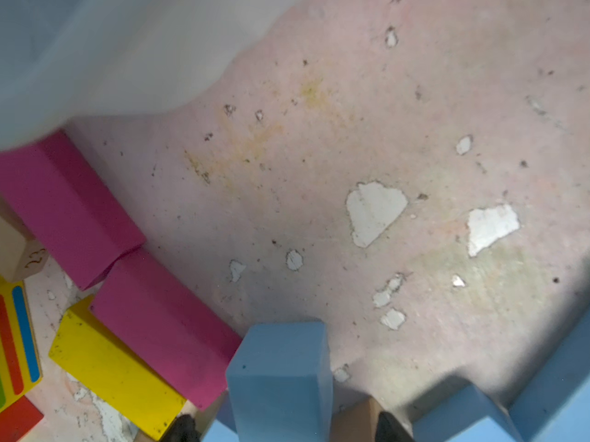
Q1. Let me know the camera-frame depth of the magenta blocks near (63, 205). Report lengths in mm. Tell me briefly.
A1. Roughly 106mm from the viewpoint.

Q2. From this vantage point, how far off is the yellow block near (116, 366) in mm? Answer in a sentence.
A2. I'd say 118mm.

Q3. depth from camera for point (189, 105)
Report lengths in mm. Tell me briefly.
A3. About 101mm.

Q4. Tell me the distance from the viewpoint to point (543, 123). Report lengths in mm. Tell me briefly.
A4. Roughly 86mm.

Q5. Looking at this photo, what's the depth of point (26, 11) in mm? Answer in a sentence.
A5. I'd estimate 103mm.

